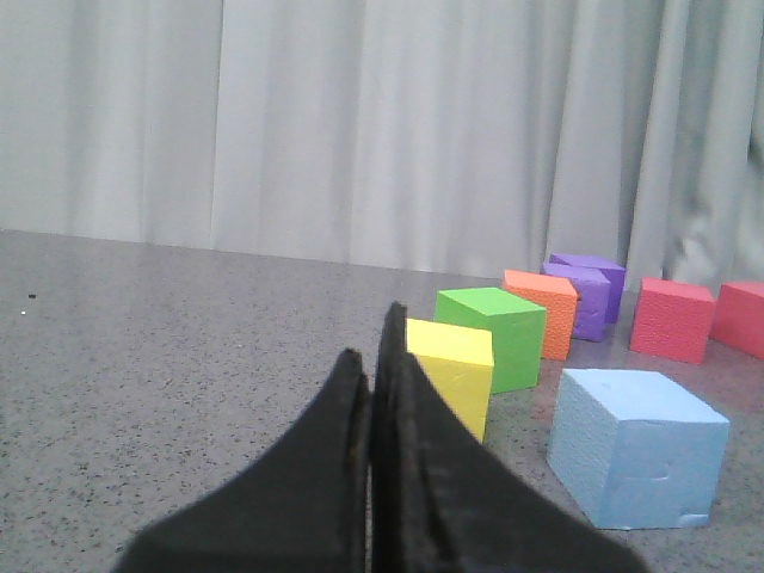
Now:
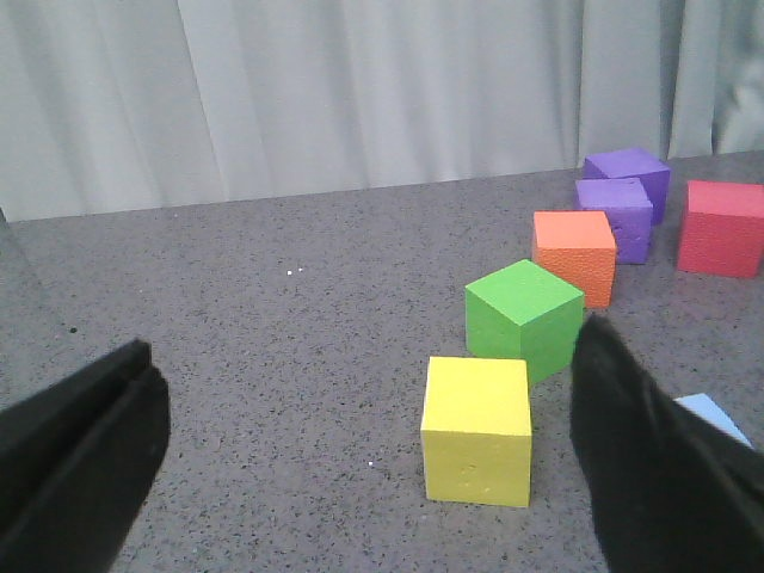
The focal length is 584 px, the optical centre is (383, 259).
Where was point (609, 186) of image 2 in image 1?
[572, 269]
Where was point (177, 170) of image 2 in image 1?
[172, 209]
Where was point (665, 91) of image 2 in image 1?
[623, 227]
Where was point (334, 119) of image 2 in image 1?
[331, 193]
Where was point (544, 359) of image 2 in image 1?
[507, 369]
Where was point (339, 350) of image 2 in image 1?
[302, 347]
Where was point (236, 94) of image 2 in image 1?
[249, 152]
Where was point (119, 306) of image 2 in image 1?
[84, 290]
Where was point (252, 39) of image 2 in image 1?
[276, 108]
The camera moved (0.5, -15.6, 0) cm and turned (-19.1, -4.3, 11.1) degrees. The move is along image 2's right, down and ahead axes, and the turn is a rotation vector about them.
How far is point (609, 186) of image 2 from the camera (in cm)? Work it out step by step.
In image 1: (572, 269)
Lens distortion: small
With the camera's turn undone = (572, 269) rotated by (19.1, 4.3, -11.1) degrees = (614, 20)
Parallax in y = 20 − 186 = -166 px
Pixels from centre = 20 − 259 = -239 px
Depth = (focal length × move down − pixels from centre × move ahead) ÷ parallax = (584 × (-15.6) − (-239) × 0) ÷ (-166) = (-9110.4 − 0) ÷ (-166) = -9110.4 ÷ (-166) = 54.9 cm
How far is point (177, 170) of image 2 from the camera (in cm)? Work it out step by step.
In image 1: (172, 209)
Lens distortion: small
With the camera's turn undone = (172, 209) rotated by (19.1, 4.3, -11.1) degrees = (181, 46)
Parallax in y = 46 − 170 = -124 px
Pixels from centre = 46 − 259 = -213 px
Depth = (focal length × move down − pixels from centre × move ahead) ÷ parallax = (584 × (-15.6) − (-213) × 0) ÷ (-124) = (-9110.4 − 0) ÷ (-124) = -9110.4 ÷ (-124) = 73.5 cm
